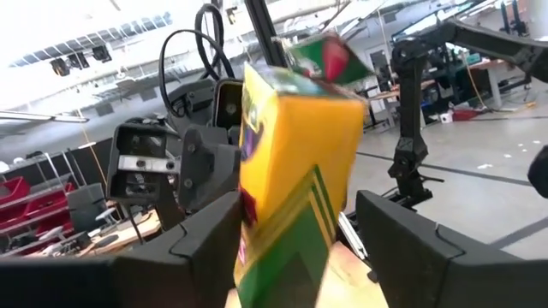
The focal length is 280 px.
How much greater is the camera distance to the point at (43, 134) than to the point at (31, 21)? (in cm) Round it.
Something like 76 centimetres.
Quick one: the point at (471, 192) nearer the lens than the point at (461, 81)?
yes
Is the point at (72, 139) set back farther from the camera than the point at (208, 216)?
yes
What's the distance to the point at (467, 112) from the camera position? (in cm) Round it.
It's about 467 centimetres away.
